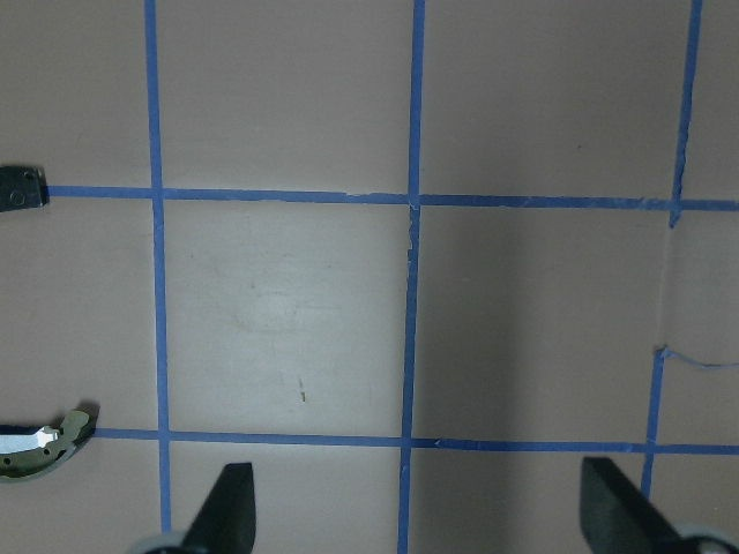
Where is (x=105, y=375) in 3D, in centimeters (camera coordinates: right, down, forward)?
(-26.2, 9.5, 52.6)

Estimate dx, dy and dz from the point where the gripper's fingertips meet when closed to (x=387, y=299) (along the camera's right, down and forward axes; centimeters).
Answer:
(0.2, -3.8, 35.2)

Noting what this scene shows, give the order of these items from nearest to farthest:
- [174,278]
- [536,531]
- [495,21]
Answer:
1. [495,21]
2. [174,278]
3. [536,531]

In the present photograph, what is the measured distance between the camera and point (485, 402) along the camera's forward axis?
52.5cm

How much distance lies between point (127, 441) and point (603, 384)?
474 millimetres

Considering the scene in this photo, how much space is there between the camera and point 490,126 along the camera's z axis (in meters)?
0.49

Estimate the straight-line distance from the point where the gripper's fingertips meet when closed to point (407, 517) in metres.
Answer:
0.43

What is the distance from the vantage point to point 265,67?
1.584 feet

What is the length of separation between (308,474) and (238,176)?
0.30m

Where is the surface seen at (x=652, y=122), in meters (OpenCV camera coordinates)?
(0.255, -0.142, 0.486)

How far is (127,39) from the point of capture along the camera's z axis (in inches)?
18.92

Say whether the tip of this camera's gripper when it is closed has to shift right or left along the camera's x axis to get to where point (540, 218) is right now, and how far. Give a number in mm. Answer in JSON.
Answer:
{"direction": "right", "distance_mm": 144}

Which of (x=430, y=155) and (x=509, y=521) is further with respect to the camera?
(x=509, y=521)

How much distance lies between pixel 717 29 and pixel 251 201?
0.45 metres

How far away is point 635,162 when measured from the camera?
491mm

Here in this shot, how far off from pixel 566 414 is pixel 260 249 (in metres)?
0.34

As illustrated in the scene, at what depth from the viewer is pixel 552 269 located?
0.51 metres

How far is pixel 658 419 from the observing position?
20.68 inches

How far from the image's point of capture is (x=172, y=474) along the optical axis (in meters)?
0.54

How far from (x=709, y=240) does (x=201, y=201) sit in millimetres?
477

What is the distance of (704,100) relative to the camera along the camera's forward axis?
1.583 feet

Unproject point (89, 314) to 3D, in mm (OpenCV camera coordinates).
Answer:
(-273, 34, 517)

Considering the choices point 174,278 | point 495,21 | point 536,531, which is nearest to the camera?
point 495,21

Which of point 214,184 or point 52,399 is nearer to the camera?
point 214,184

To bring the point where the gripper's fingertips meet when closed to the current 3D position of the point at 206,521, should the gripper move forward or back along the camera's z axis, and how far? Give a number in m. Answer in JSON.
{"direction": "back", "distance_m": 0.045}

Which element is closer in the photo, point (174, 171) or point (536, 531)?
point (174, 171)

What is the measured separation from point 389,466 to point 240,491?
0.43m
